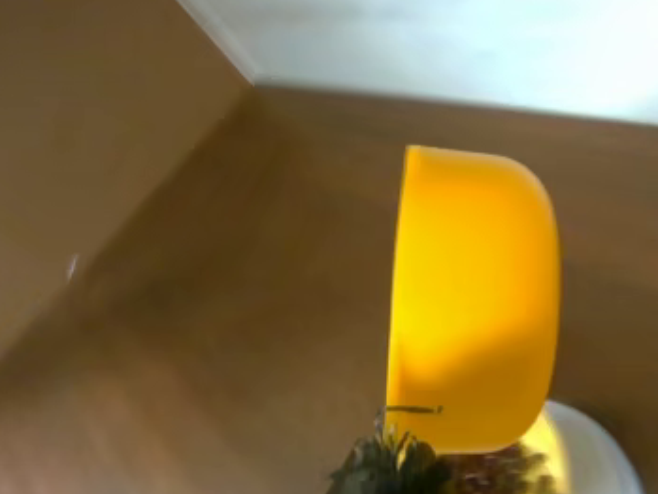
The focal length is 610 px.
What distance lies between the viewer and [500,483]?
336 millimetres

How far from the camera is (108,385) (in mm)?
737

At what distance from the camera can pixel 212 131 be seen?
1033mm

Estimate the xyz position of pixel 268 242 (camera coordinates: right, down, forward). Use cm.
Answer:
(-6.7, -0.5, 72.4)

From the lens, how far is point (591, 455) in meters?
0.32

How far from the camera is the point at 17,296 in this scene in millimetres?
950

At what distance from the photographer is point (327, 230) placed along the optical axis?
0.67m

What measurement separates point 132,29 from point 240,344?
0.56 metres

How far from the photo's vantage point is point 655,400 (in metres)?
0.35

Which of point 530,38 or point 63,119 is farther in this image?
point 63,119

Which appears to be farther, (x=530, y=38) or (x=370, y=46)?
(x=370, y=46)

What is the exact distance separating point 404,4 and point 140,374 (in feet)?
1.62

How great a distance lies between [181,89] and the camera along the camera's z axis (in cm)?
101.1

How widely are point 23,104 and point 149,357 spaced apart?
42.6 cm

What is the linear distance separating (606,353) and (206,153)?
74.2 cm

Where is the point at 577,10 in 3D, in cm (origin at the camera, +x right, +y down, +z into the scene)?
(19.5, -18.5, 45.7)

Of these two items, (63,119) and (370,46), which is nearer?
(370,46)

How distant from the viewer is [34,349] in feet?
3.00

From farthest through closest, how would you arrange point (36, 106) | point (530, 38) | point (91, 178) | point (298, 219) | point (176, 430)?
1. point (91, 178)
2. point (36, 106)
3. point (298, 219)
4. point (176, 430)
5. point (530, 38)

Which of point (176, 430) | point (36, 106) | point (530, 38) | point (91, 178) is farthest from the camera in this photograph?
point (91, 178)

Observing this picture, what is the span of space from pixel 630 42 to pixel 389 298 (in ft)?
0.95

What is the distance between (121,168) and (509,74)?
2.103ft

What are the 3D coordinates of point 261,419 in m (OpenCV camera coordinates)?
(-0.058, 0.153, 0.554)
